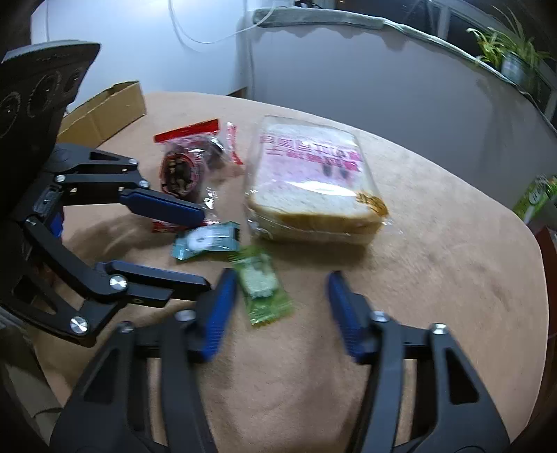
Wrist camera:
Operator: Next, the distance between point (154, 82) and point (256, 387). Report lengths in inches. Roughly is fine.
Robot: 25 inches.
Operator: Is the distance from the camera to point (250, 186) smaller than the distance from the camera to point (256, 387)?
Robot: No.
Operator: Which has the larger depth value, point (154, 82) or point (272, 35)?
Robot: Point (272, 35).
